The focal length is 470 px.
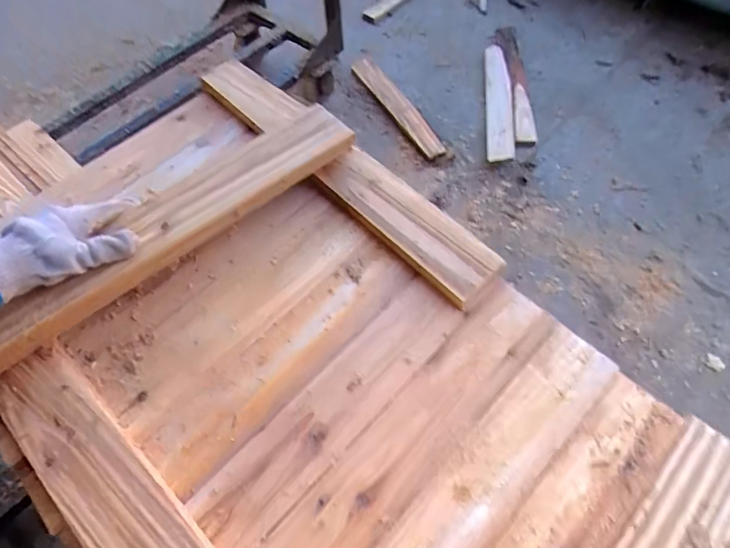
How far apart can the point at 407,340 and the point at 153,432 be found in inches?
10.24

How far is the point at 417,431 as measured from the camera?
1.448 feet

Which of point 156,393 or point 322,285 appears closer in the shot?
point 156,393

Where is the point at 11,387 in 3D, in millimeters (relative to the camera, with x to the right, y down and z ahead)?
(-343, 110, 458)

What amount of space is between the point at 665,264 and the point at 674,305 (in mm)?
106

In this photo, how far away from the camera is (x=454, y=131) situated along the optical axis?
1365 mm

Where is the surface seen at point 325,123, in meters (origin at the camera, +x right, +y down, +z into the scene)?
(-0.047, -0.177, 0.554)

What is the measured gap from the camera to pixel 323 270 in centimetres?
53.1

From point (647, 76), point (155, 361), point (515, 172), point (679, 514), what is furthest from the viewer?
point (647, 76)

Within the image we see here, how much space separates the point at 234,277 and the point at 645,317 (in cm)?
96.6

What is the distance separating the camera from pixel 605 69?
1396 millimetres

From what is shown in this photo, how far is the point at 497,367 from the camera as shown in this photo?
47.1 cm

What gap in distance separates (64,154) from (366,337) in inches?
41.52

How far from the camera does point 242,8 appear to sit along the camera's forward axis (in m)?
1.398

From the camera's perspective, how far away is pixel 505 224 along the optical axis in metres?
1.196

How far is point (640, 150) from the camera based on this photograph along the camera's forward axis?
4.206ft

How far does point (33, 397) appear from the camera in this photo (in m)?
0.451

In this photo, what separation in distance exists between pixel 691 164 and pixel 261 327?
128.9cm

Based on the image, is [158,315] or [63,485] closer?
[63,485]

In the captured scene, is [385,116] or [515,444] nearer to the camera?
[515,444]

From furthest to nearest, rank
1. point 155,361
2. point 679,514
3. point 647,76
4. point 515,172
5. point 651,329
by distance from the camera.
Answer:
point 647,76, point 515,172, point 651,329, point 155,361, point 679,514

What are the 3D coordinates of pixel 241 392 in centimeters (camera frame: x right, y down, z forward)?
(-12.2, 11.8, 47.0)

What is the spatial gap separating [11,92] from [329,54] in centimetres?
111.7
